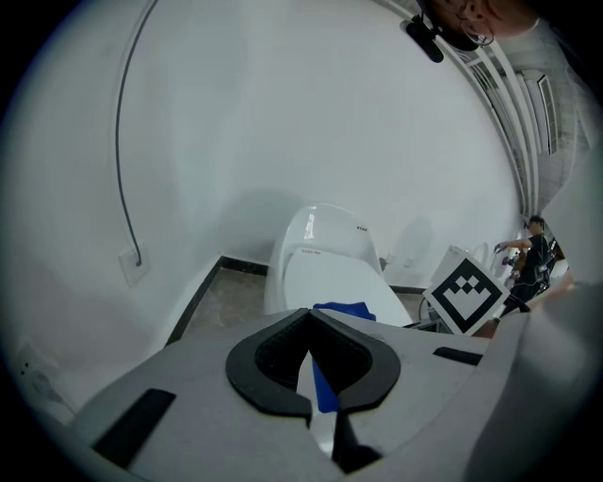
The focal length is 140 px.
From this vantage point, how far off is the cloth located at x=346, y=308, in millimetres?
Estimated at 218 millimetres.
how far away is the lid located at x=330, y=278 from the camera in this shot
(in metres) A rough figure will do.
0.41 metres.
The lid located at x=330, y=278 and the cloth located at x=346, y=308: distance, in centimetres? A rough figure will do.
They're about 19 centimetres apart.
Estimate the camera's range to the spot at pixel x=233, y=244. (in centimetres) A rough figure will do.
Approximately 85 centimetres.
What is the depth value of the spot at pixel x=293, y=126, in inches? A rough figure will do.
Its depth is about 24 inches.
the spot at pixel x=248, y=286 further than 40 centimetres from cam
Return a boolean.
true
